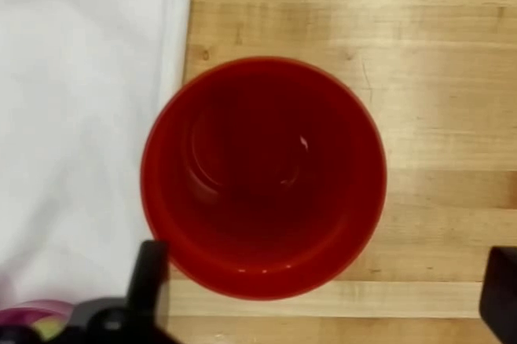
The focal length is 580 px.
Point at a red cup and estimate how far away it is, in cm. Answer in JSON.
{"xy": [267, 232], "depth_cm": 28.1}
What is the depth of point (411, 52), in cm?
37.2
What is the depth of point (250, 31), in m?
0.37
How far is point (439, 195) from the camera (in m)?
0.39
